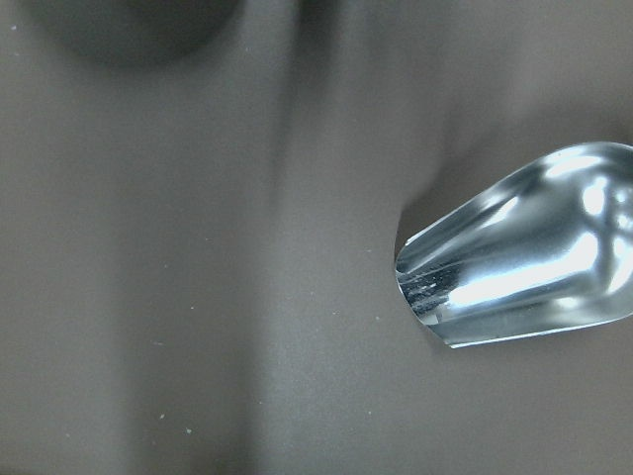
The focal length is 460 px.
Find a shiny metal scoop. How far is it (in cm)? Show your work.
Location: (530, 259)
Edge pixels: (508, 176), (534, 335)
Size in the image = sqrt((534 - 508)^2 + (335 - 176)^2) = 161 px
True size: about 9.2 cm
Distance = focal length * true size / size in the image = 460 * 9.2 / 161 = 26.3 cm
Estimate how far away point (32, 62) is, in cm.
25.9
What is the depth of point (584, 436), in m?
0.29
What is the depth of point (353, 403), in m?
0.29
